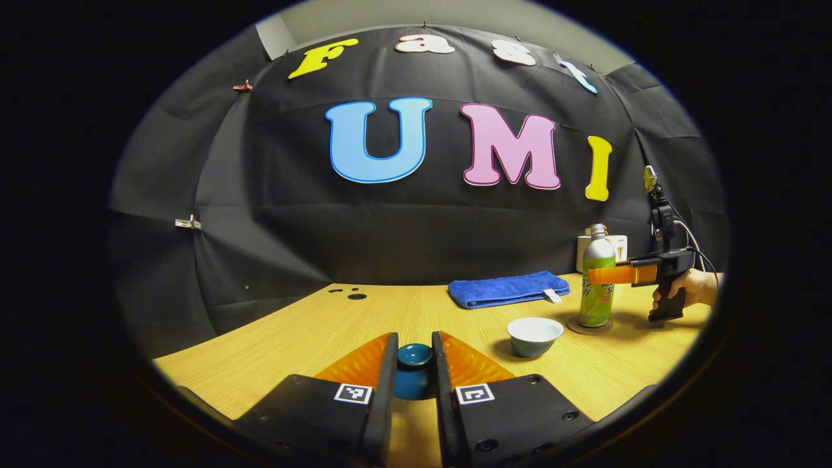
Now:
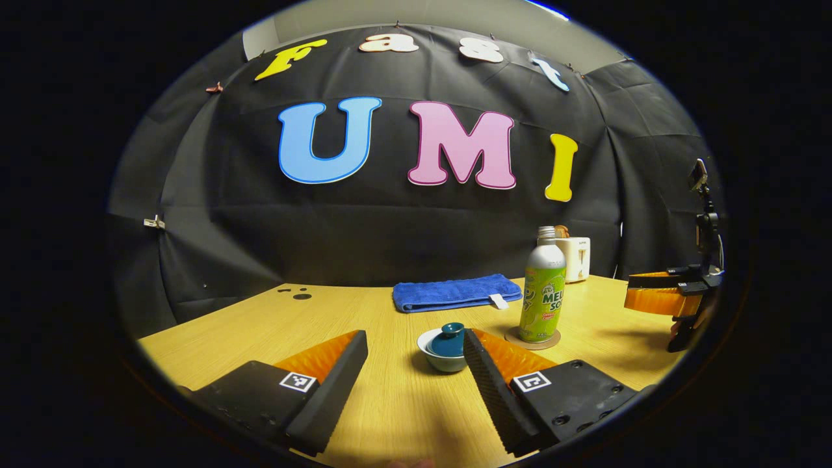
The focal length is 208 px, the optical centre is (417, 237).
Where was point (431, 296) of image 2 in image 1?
[490, 292]
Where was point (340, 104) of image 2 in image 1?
[391, 104]
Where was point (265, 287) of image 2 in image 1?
[314, 288]
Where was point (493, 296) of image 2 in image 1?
[546, 291]
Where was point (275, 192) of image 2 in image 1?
[326, 192]
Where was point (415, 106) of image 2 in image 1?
[465, 108]
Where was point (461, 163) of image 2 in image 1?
[512, 164]
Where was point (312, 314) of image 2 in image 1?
[376, 314]
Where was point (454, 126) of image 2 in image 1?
[502, 128]
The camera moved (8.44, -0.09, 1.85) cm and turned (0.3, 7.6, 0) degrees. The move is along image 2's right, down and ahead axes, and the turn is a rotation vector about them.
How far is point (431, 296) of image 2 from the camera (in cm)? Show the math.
In image 1: (490, 292)
Lens distortion: too large to triangulate
Estimated depth ≈ 47.7 cm
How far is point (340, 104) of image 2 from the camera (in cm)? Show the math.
In image 1: (391, 104)
Lens distortion: too large to triangulate
Estimated depth ≈ 48.5 cm
